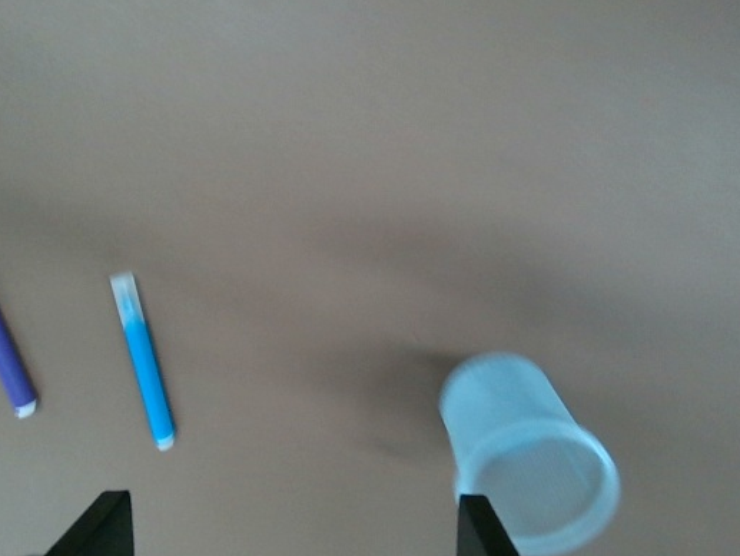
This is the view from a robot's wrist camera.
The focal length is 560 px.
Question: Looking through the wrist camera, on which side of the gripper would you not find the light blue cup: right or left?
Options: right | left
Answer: left

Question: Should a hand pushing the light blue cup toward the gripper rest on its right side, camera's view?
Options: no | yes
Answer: yes

